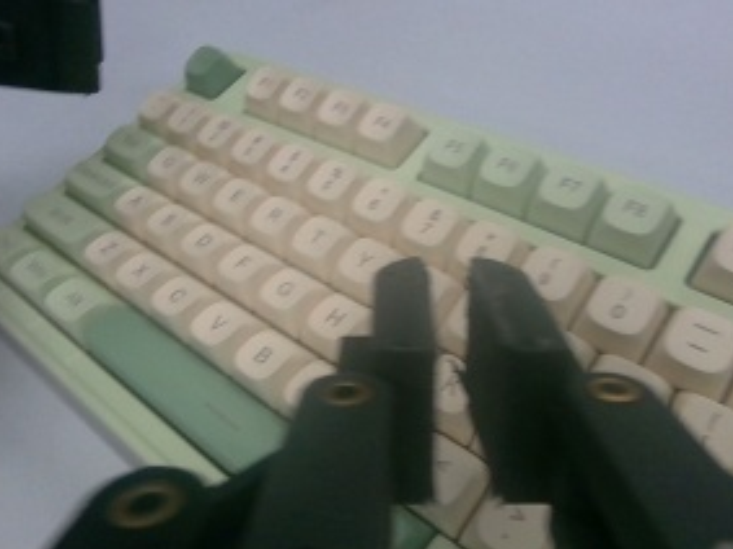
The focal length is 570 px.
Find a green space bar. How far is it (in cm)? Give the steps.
Pixel: (218, 415)
Edges: (160, 413), (201, 360)
Apparent span = √((201 − 160)² + (413 − 360)²) = 67 px
True span ≈ 1.7 cm
Depth = focal length × true span / apparent span = 570 × 1.7 / 67 = 14.5 cm
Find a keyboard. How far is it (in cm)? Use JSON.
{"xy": [172, 278], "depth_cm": 17.1}
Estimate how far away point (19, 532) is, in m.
0.162
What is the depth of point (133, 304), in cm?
17.2
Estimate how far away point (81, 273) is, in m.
0.183
